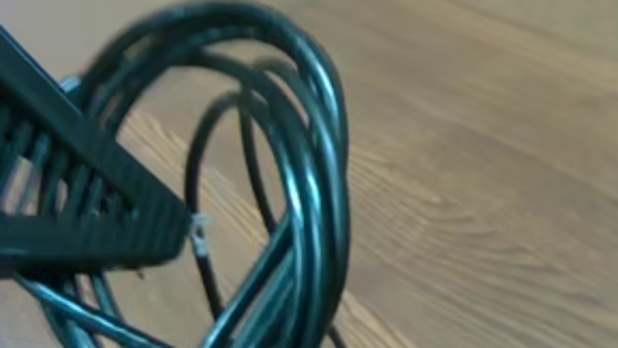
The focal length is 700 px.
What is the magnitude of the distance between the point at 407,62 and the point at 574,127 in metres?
0.24

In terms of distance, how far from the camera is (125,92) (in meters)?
0.20

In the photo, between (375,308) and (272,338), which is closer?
(272,338)

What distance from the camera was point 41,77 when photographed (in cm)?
17.5

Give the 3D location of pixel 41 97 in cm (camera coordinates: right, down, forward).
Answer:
(-5.9, -1.7, 17.4)

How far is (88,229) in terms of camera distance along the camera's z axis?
0.575 ft

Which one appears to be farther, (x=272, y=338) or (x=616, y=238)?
(x=616, y=238)

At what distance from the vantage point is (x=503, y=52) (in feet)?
2.53

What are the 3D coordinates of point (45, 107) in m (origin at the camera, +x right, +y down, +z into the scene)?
(-0.058, -0.014, 0.174)

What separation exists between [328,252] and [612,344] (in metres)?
0.37

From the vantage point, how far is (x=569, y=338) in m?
0.46

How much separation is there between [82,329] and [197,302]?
44.8 centimetres

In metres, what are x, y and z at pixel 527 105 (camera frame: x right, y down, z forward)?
(0.220, -0.070, 0.681)

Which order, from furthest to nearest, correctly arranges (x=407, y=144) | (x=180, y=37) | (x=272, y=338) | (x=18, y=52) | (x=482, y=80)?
(x=482, y=80)
(x=407, y=144)
(x=180, y=37)
(x=18, y=52)
(x=272, y=338)

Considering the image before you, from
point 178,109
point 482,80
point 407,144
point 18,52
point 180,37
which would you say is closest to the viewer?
point 18,52

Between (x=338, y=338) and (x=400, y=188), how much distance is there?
17.3 centimetres

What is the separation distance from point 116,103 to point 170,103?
74.3 cm

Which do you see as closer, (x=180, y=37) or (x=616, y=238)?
(x=180, y=37)

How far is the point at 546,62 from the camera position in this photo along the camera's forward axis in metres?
0.73

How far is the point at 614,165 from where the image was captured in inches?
22.48

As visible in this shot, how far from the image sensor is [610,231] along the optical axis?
1.697 ft

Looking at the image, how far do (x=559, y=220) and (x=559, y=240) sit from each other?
23 millimetres

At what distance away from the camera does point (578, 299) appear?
0.48 meters
